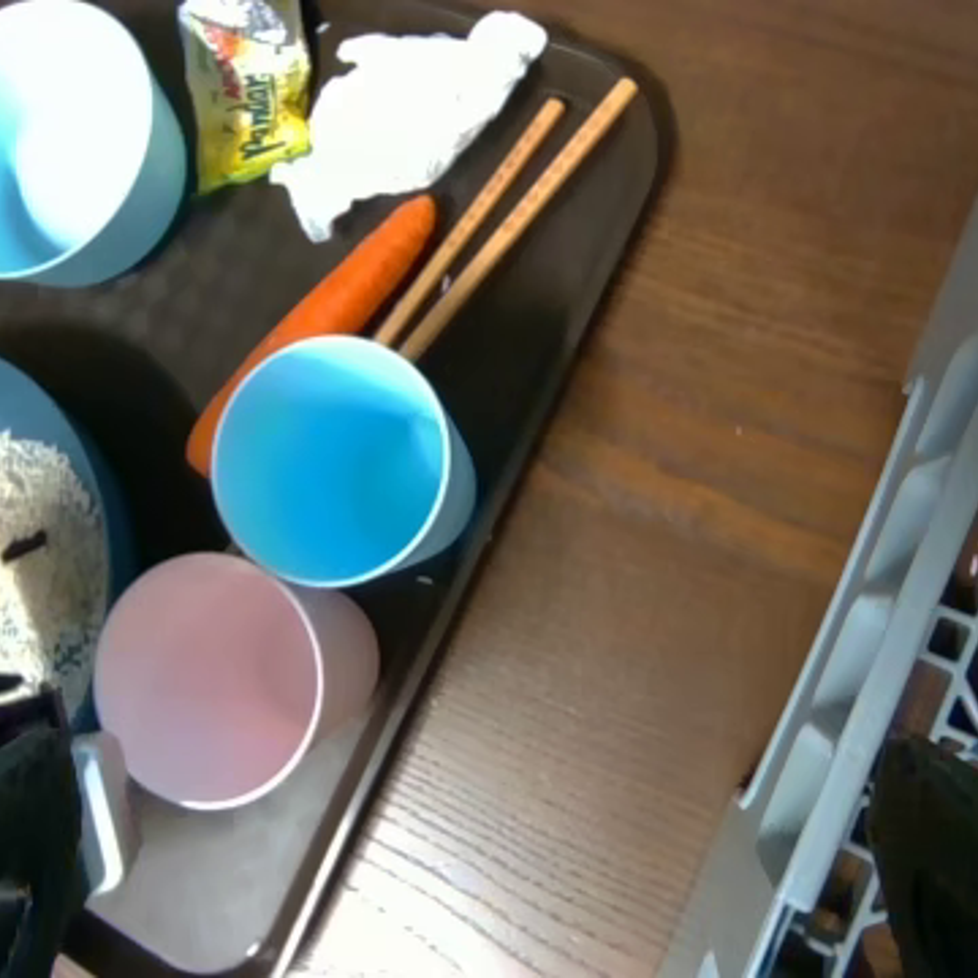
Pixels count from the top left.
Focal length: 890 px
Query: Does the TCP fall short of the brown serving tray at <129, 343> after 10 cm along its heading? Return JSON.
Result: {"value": true}
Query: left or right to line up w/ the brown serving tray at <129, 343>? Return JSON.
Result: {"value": "left"}
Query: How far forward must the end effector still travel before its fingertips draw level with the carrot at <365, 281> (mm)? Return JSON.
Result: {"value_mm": 269}
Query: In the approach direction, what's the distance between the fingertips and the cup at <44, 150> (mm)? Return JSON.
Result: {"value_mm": 346}
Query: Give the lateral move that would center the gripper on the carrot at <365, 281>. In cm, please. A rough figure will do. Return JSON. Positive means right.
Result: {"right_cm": -5}
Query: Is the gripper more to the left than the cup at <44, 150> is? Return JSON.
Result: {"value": false}
